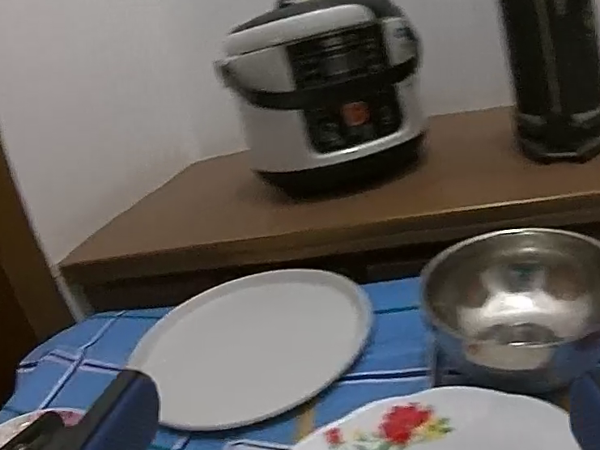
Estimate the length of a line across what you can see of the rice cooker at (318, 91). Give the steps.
Physical size ≈ 20.1 cm
Edges: (242, 120), (420, 54)
Size in pixels = √((420 − 242)² + (120 − 54)²) = 190 px
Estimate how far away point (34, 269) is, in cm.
48.4
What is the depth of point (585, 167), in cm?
45.0
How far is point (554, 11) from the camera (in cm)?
40.4
